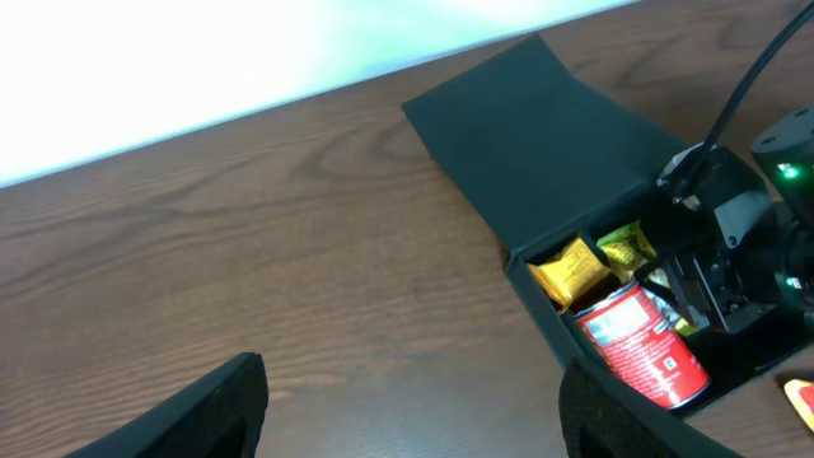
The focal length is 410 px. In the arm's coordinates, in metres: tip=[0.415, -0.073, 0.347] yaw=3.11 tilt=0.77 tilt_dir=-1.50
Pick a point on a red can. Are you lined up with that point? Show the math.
Red can: pixel (649, 356)
Where the gripper would land if lowered vertically: (439, 364)
Offset right in the picture: about 0.182 m
Offset up in the picture: about 0.008 m
Picture right, in the arm's axes = (cos(yaw), sin(yaw)) = (cos(3.11), sin(3.11)) = (-1.000, 0.032)
Picture up, in the arm's axes = (-sin(yaw), cos(yaw)) = (-0.032, -1.000)
Move = offset right * picture right + offset up * picture up = 0.182 * (-1.000, 0.032) + 0.008 * (-0.032, -1.000) = (-0.182, -0.002) m
Goal = tip + move = (0.415, -0.073) + (-0.182, -0.002) = (0.233, -0.075) m
Distance to move = sqrt((-0.182)^2 + (-0.002)^2) = 0.182 m
Lined up (within 0.02 m)? 0.182 >= 0.02, so no
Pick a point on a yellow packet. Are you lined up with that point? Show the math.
Yellow packet: pixel (575, 271)
Where the gripper would land if lowered vertically: (439, 364)
Offset right in the picture: about 0.139 m
Offset up in the picture: about 0.090 m
Picture right, in the arm's axes = (cos(yaw), sin(yaw)) = (cos(3.11), sin(3.11)) = (-1.000, 0.032)
Picture up, in the arm's axes = (-sin(yaw), cos(yaw)) = (-0.032, -1.000)
Move = offset right * picture right + offset up * picture up = 0.139 * (-1.000, 0.032) + 0.090 * (-0.032, -1.000) = (-0.142, -0.086) m
Goal = tip + move = (0.415, -0.073) + (-0.142, -0.086) = (0.273, -0.159) m
Distance to move = sqrt((-0.142)^2 + (-0.086)^2) = 0.166 m
Lined up (within 0.02 m)? 0.166 >= 0.02, so no
